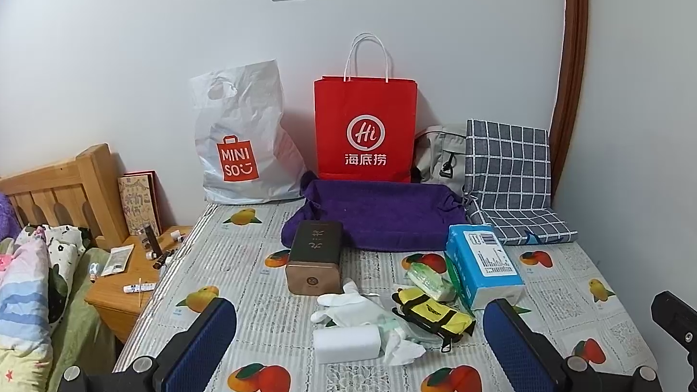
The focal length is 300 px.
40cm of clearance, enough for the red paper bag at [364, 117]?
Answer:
Yes
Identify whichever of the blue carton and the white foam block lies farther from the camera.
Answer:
blue carton
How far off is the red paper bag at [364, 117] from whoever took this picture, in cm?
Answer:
63.1
